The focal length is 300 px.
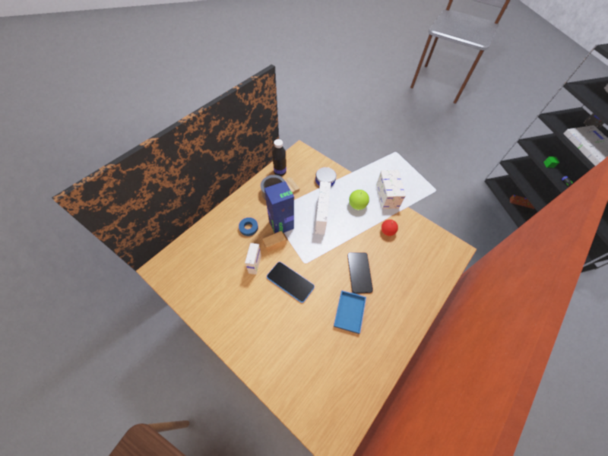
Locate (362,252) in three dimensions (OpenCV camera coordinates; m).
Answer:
(0.208, 0.087, 1.050)

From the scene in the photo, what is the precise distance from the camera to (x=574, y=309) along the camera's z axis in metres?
1.60

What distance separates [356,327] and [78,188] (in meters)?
0.90

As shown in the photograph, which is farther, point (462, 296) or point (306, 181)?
point (306, 181)

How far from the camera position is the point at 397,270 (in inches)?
40.47

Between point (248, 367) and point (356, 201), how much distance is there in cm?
65.6

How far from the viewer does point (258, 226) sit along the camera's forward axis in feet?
3.57

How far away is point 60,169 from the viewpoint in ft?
6.56

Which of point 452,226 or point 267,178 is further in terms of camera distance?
point 452,226

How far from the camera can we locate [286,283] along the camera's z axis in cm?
98.3

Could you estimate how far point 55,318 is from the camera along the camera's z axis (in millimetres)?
1500

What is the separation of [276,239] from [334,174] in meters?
0.37

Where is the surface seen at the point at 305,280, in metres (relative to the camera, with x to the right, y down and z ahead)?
(0.004, 0.175, 0.990)

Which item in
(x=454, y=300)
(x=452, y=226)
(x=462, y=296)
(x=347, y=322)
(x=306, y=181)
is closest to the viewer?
(x=347, y=322)

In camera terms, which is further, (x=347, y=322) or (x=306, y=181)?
(x=306, y=181)

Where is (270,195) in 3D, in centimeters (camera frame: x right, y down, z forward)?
(-10.6, -10.1, 93.3)

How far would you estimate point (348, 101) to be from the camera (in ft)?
8.08

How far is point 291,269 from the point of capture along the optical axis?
1.01m

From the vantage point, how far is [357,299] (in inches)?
38.05

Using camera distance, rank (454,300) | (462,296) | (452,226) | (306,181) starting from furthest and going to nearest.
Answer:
(452,226), (306,181), (454,300), (462,296)

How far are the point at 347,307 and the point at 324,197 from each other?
38.4cm

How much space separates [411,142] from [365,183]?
123.5 centimetres

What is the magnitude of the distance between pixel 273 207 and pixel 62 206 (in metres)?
0.58
